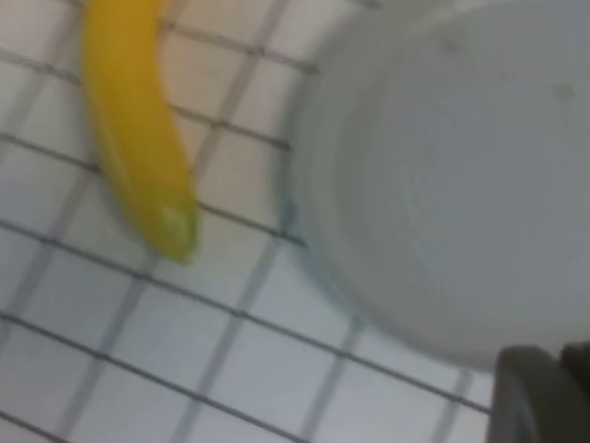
**Question:** need distance the surface at (289, 393) to the banana at (136, 88)
**Answer:** 14.9 cm

**Question:** Along the viewing direction, how far away is the surface at (90, 254)?
**Answer:** 38.0 cm

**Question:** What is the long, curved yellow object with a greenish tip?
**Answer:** It is a banana.

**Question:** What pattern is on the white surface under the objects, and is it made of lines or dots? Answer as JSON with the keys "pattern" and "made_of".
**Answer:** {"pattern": "grid", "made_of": "lines"}

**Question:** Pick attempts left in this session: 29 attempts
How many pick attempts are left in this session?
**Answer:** There are 29 attempts left.

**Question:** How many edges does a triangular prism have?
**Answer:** Nine edges

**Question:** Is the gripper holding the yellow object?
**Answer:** No, it isn't

**Question:** What's the camera's distance to the banana at (136, 88)?
**Answer:** 37.0 cm

**Question:** Along the viewing direction, how far away is the grey plate at (518, 142)?
**Answer:** 36.9 cm

